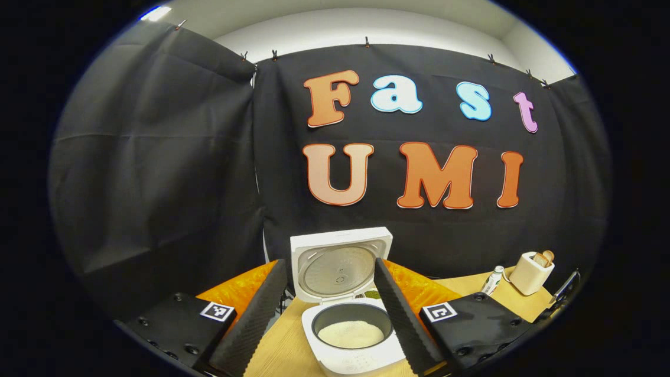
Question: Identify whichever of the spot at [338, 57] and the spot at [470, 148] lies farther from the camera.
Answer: the spot at [338, 57]

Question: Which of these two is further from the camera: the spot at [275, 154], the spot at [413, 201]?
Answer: the spot at [275, 154]

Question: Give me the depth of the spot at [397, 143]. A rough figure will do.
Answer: about 741 mm

